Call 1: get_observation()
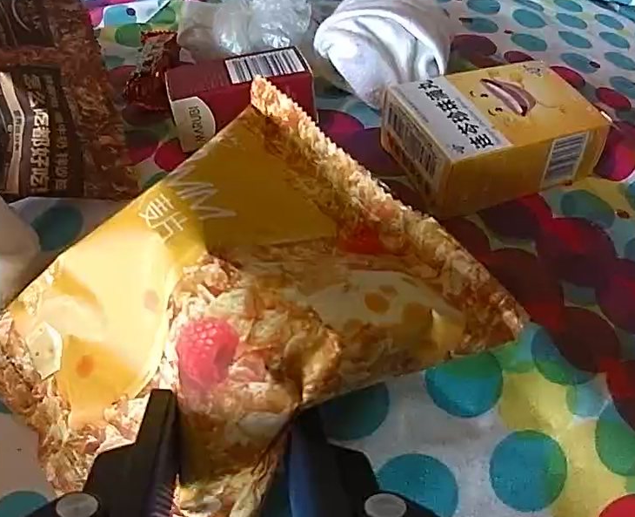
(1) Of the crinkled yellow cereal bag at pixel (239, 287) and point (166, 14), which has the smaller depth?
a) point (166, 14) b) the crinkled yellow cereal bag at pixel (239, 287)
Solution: b) the crinkled yellow cereal bag at pixel (239, 287)
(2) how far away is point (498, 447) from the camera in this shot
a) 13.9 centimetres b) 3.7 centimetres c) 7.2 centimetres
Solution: a) 13.9 centimetres
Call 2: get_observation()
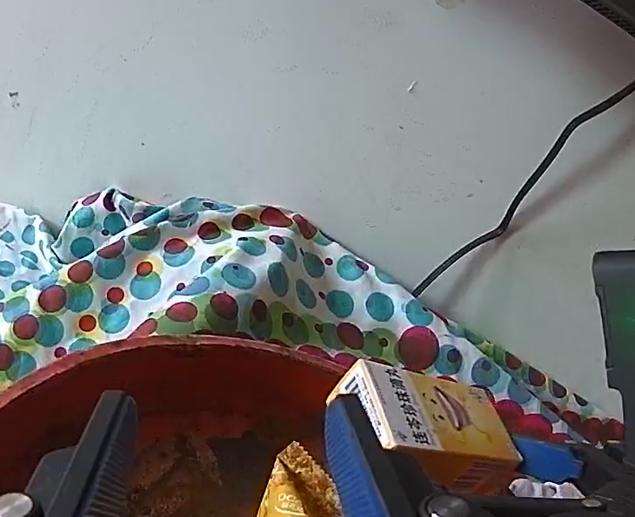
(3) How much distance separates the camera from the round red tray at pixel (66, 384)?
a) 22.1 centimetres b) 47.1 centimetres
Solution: a) 22.1 centimetres
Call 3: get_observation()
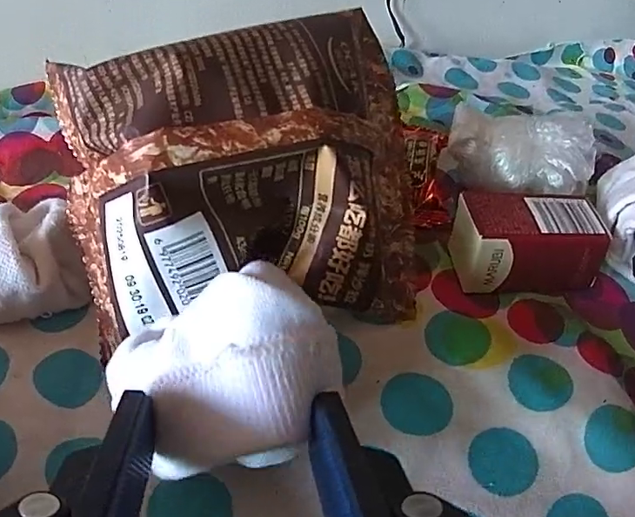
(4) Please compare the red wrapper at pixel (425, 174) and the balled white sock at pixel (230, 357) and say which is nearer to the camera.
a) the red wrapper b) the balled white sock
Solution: b) the balled white sock
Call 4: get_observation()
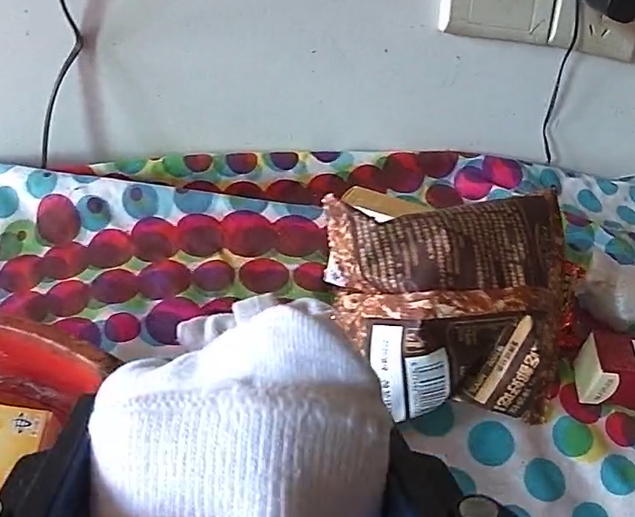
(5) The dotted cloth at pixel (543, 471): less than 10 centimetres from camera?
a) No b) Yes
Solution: a) No
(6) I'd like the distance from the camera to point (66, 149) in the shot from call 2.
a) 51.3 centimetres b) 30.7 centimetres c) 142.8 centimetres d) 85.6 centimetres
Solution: a) 51.3 centimetres
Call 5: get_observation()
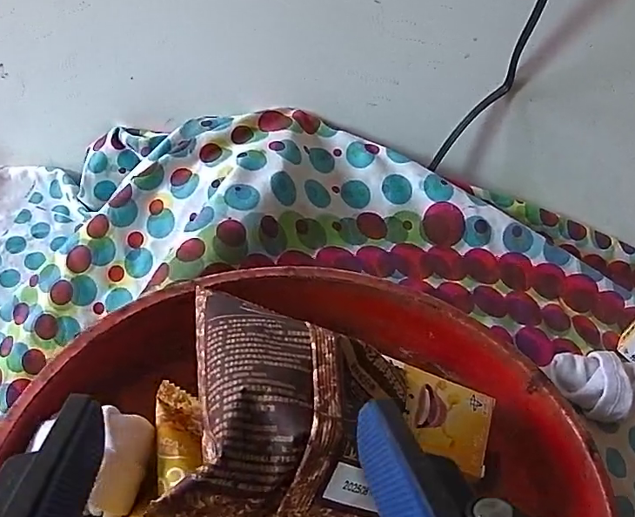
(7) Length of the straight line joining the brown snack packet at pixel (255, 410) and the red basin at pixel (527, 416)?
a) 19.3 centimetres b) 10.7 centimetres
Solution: a) 19.3 centimetres
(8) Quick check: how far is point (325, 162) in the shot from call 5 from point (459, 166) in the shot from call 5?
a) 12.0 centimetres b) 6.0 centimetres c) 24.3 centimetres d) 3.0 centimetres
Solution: a) 12.0 centimetres
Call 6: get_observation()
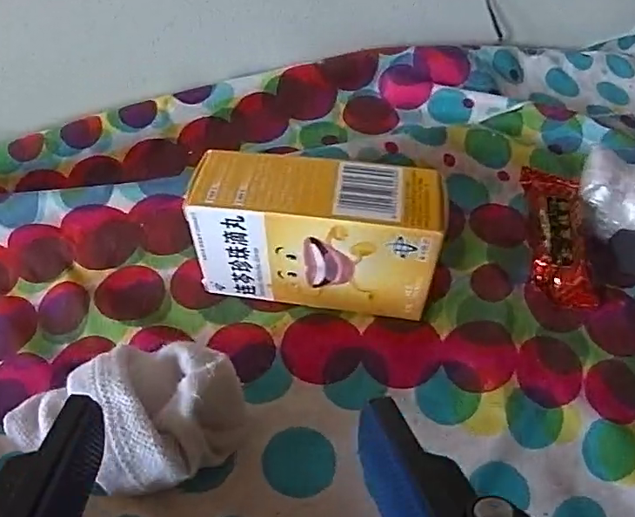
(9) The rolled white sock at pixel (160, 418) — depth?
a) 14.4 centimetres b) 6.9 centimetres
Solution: a) 14.4 centimetres
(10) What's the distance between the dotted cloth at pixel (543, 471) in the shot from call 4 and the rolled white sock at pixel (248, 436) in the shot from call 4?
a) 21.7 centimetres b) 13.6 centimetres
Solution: a) 21.7 centimetres
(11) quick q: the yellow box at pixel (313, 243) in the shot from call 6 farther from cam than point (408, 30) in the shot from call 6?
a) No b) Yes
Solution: a) No
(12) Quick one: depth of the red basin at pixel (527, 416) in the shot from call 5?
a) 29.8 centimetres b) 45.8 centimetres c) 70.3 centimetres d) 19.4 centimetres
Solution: a) 29.8 centimetres
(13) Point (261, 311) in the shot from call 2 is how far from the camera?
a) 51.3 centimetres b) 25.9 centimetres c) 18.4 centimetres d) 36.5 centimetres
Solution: d) 36.5 centimetres
